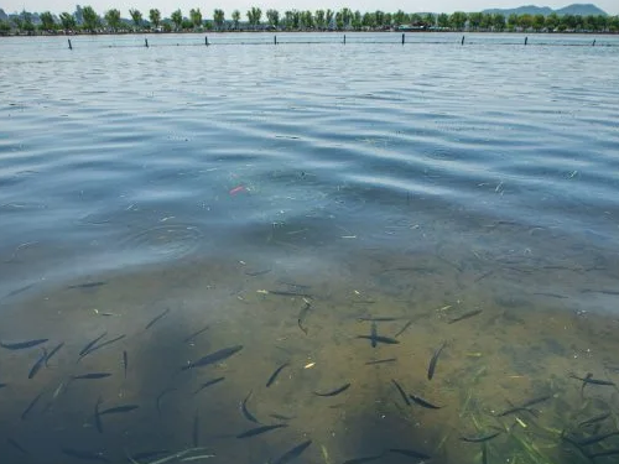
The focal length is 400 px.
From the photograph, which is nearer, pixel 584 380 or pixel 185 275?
pixel 584 380

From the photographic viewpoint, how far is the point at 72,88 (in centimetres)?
2188

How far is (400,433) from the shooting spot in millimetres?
2742

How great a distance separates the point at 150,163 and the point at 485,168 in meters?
7.16

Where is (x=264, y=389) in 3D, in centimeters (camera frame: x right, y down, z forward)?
(-35, 127, 318)

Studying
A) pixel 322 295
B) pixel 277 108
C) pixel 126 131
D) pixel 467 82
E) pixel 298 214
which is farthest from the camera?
pixel 467 82

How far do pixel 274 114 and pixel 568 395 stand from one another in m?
13.0

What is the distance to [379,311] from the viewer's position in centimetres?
405

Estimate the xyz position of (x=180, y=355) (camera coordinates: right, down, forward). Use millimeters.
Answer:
(-1130, 1098, 3556)

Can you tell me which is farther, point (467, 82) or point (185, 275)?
point (467, 82)

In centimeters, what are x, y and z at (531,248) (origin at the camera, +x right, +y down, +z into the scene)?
(293, 21, 506)

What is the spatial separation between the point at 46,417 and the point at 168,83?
23.9 metres

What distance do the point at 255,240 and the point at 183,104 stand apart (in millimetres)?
13130

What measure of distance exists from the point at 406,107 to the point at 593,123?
20.4ft

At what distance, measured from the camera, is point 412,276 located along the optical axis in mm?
4588

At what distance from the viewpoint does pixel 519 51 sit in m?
60.5

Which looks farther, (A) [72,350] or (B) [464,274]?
(B) [464,274]

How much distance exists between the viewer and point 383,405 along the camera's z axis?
9.78 ft

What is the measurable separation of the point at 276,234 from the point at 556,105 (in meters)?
14.6

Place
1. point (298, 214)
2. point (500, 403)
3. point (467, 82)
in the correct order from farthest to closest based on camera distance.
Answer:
point (467, 82), point (298, 214), point (500, 403)

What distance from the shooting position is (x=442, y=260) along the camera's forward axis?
4.87m

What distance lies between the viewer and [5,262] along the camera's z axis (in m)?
5.10

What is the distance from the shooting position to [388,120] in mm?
12886
